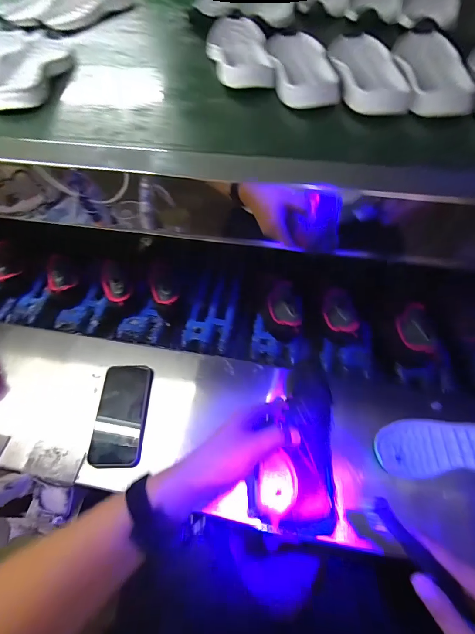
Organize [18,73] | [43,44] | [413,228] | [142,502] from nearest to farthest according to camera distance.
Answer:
1. [142,502]
2. [18,73]
3. [43,44]
4. [413,228]

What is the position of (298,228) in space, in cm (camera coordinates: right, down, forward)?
(10.7, -15.5, 55.0)

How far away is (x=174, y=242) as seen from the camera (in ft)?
2.285

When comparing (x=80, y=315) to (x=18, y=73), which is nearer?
(x=18, y=73)

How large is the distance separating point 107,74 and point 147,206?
0.303m

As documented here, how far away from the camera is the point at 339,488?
0.548 m

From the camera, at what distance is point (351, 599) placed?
52.7 centimetres

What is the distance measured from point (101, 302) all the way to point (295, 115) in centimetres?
54.1

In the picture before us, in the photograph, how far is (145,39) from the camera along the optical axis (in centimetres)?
54.3

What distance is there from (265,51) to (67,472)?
2.269 ft

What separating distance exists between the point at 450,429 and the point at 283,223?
1.414ft

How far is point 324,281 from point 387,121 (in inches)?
11.23

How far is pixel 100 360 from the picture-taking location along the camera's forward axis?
117.9 centimetres

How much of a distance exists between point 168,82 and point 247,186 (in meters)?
0.194

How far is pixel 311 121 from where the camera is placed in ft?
1.418

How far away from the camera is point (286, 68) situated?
0.413 meters

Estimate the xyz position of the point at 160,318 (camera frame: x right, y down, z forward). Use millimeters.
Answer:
(-168, 3, 683)

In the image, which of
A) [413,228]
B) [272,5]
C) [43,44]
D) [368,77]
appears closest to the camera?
[368,77]

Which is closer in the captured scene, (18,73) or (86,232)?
(18,73)

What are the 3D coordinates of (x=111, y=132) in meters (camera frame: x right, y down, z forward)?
(-0.153, -0.225, 0.383)

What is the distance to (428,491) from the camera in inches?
40.38

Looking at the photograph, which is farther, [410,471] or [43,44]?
[43,44]

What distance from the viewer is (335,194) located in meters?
0.573
